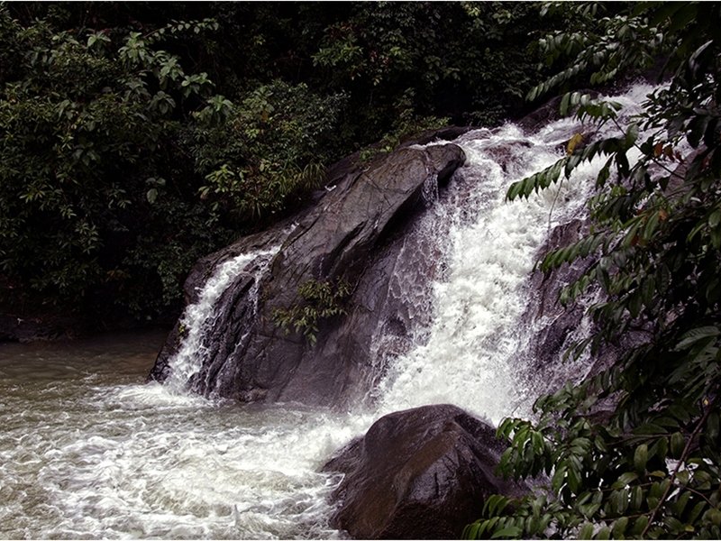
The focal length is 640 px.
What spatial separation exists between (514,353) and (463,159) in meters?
3.04

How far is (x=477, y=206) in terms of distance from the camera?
26.4 ft

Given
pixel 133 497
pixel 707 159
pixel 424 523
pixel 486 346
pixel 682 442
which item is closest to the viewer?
pixel 682 442

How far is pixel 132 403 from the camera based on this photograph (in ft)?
23.8

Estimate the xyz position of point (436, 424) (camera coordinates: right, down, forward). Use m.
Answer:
(0.60, 1.21, 5.01)

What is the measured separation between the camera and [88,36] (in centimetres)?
876

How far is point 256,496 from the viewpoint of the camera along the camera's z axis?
200 inches

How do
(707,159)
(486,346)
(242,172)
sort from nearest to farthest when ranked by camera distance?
(707,159)
(486,346)
(242,172)

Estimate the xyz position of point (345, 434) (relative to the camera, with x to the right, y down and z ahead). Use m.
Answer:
(-0.15, 1.61, 6.28)

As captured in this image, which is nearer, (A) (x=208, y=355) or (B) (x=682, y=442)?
(B) (x=682, y=442)

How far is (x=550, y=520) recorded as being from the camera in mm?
1944

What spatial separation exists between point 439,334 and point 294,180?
11.0ft

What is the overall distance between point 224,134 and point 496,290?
495 cm

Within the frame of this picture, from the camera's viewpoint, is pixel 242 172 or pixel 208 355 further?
pixel 242 172

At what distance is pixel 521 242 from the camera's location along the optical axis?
7368 mm

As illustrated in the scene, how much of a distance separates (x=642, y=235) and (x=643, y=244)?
0.10m

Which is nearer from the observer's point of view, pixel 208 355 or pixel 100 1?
pixel 208 355

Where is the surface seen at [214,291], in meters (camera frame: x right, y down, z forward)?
(-1.92, 0.28, 8.37)

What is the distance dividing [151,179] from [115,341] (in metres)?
2.49

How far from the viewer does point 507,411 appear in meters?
6.31

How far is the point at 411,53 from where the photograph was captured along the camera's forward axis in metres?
10.9

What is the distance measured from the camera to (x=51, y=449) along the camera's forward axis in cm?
595

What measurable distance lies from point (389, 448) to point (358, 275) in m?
3.10
